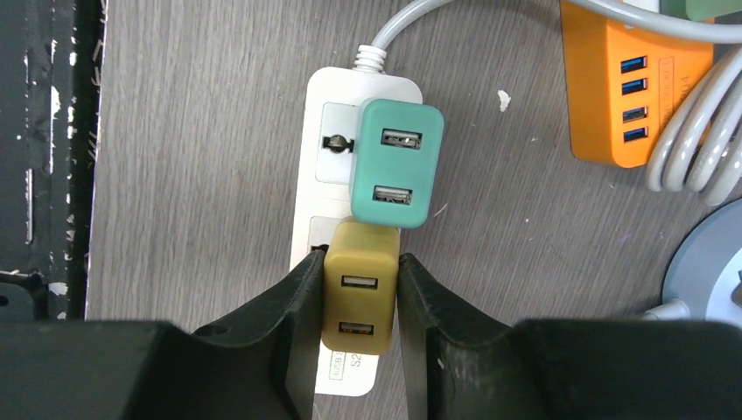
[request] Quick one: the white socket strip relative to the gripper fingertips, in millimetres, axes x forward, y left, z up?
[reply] [3, 7, 69]
